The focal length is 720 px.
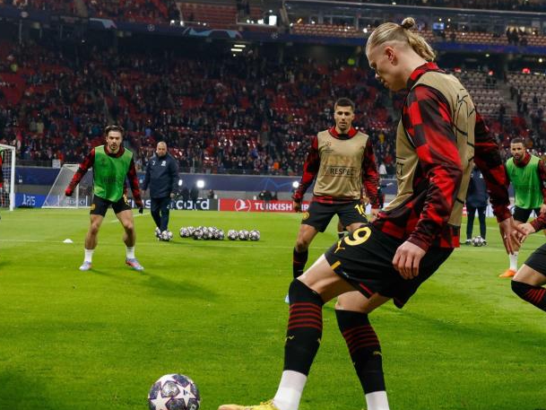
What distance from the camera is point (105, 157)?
12.2 m

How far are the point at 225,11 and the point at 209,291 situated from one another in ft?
185

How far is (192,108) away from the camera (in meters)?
55.0

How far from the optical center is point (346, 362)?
603 cm

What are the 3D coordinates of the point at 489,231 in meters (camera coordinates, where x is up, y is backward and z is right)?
(-1.00, -27.02, 8.01)

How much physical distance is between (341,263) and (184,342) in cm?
315

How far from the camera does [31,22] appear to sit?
57983mm

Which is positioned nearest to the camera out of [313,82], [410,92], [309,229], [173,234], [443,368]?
[410,92]

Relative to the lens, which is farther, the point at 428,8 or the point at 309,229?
the point at 428,8

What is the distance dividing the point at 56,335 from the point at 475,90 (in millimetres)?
61031

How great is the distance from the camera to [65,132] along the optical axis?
48411mm

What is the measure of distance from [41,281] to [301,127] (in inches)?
1779

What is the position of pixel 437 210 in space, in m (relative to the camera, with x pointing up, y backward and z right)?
(-0.03, -3.47, 0.79)

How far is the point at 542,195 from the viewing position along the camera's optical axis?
11.9 meters

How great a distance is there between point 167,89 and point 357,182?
4887 centimetres

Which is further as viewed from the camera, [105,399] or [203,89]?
[203,89]

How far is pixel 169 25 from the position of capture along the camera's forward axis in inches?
2263

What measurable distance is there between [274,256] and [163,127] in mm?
36950

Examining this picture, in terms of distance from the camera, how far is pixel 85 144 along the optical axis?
47.4 metres

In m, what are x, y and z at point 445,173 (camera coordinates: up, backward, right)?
(0.15, -3.49, 0.82)

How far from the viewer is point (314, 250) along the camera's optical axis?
1798 centimetres

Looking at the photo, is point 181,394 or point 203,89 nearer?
point 181,394

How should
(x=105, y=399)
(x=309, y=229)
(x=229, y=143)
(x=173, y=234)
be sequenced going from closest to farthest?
(x=105, y=399), (x=309, y=229), (x=173, y=234), (x=229, y=143)
